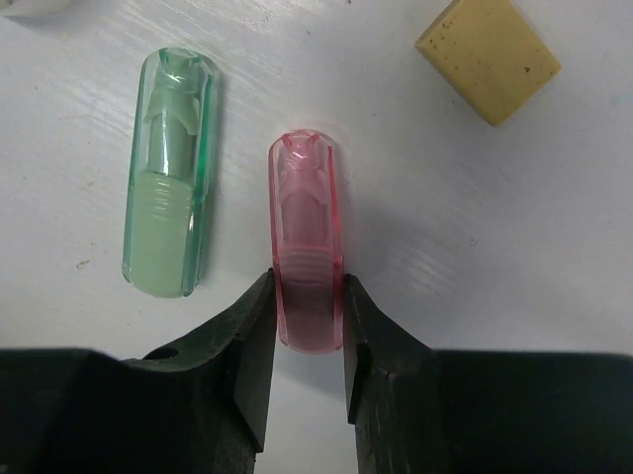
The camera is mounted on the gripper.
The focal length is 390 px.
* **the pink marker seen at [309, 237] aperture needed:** 2.3 centimeters
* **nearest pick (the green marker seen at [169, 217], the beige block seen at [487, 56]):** the beige block
